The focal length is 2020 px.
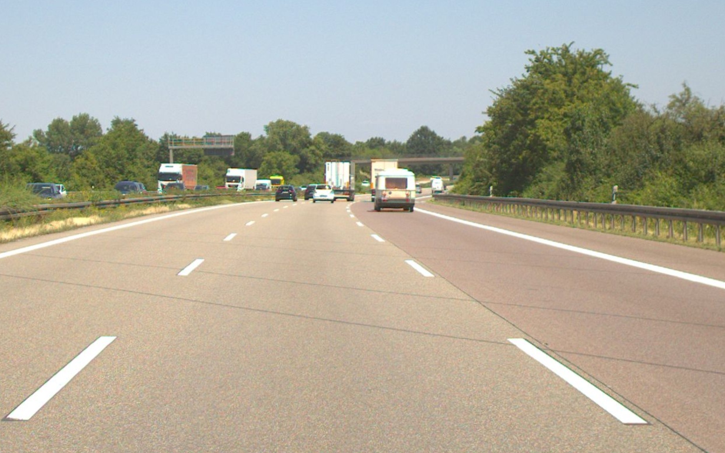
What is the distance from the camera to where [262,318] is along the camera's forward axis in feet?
70.0

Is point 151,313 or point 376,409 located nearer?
point 376,409

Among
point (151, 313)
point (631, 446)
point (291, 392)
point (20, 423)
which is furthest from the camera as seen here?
point (151, 313)

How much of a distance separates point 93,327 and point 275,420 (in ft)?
24.3

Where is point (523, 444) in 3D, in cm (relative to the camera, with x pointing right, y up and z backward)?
(92, -124, -1160)

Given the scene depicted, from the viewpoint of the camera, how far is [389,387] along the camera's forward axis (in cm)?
1460

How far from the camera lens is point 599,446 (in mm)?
11548

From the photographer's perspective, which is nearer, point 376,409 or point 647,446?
point 647,446

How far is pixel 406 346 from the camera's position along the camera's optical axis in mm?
18144

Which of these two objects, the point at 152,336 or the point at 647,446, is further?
the point at 152,336

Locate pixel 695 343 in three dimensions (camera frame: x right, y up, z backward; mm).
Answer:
(3046, -1069, -18577)

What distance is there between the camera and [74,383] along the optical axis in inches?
580

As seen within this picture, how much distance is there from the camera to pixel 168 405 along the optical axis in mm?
13363

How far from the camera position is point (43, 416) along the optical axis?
41.8 ft

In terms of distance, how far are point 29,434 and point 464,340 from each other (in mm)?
7680

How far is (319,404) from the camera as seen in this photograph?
13.5m

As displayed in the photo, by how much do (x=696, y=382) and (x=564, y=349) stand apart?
2903mm

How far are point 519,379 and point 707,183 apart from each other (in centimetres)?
5441

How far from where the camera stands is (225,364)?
1622cm

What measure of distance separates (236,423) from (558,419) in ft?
6.64

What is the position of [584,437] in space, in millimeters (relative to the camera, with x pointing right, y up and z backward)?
(1290, -1217, -11771)

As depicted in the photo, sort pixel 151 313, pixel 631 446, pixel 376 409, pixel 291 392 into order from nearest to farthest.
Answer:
pixel 631 446, pixel 376 409, pixel 291 392, pixel 151 313

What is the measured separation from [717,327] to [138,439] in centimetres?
999
